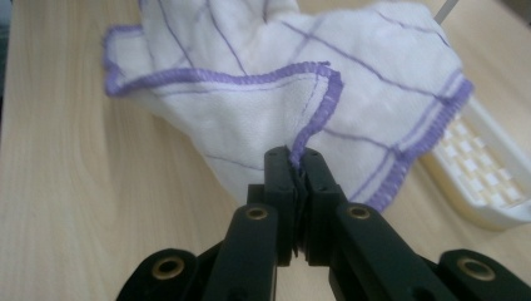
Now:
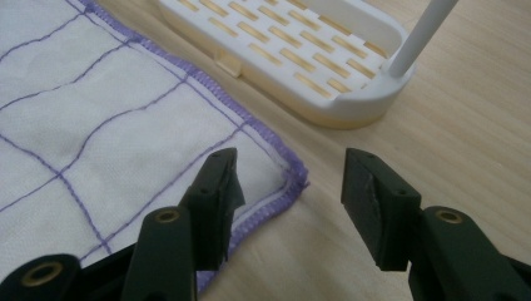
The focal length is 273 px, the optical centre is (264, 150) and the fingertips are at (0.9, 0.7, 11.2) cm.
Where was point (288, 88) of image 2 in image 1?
[453, 183]
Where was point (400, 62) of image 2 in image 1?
out of view
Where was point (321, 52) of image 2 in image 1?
[479, 170]
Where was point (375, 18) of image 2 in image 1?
[527, 168]
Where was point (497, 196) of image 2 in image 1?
out of view
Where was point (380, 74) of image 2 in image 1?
[516, 204]
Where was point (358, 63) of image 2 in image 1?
[503, 189]
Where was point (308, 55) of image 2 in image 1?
[470, 168]
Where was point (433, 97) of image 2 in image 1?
out of view
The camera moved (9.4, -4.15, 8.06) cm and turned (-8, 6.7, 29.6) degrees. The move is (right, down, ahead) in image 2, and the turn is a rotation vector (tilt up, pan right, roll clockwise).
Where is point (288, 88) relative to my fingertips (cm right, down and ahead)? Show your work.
Same point in image 1: (453, 183)
Lens distortion: small
With the camera's turn undone = (453, 183) rotated by (8, -6.7, -29.6) degrees = (396, 61)
Disparity in x = 396 - 288 = 108 px
Pixels from centre = 396 - 264 = 132 px
Depth = (focal length * move right - pixels from centre * move ahead) / disparity = (273 * 9.4 - 132 * 8.06) / 108 = (2566.2 - 1063.92) / 108 = 1502.28 / 108 = 13.9 cm
Right of the camera = (x - centre x) * depth / focal length = (288 - 264) * 13.9 / 273 = 1.2 cm
Down from the camera = (y - centre y) * depth / focal length = (88 - 150) * 13.9 / 273 = -3.2 cm
Offset = (right, down, depth) - fingertips = (1.2, -3.2, 13.9) - (0.9, 0.7, 11.2) = (0.3, -3.9, 2.7) cm
Would closing now pinch that exact spot? no
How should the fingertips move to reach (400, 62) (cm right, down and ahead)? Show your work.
Same point in image 1: out of view, so can't triangulate
Estimated depth: about 11.8 cm
Right of the camera = (x - centre x) * depth / focal length = (400 - 264) * 11.8 / 273 = 5.9 cm
Down from the camera = (y - centre y) * depth / focal length = (62 - 150) * 11.8 / 273 = -3.8 cm
Offset = (right, down, depth) - fingertips = (5.9, -3.8, 11.8) - (0.9, 0.7, 11.2) = (5.0, -4.5, 0.6) cm
Would closing now pinch that exact spot? no
